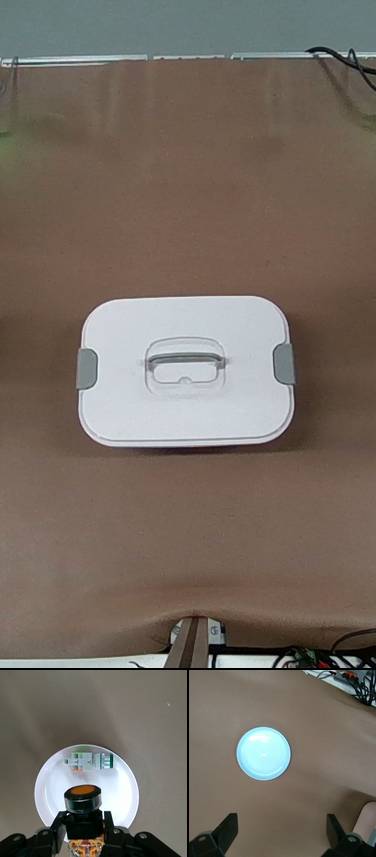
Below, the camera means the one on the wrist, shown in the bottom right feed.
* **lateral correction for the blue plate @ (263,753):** 9 centimetres left
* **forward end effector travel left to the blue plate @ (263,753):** 38 centimetres
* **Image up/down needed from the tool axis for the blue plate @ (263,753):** Up
